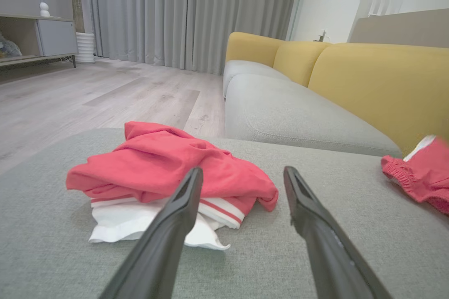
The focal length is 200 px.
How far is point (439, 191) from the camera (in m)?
0.284
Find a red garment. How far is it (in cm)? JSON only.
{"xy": [140, 171], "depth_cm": 18.5}
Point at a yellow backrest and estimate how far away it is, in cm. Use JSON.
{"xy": [395, 83], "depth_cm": 79.1}
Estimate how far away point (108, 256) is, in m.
0.164
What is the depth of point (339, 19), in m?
1.781
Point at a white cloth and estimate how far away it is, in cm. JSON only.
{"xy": [123, 219], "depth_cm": 18.0}
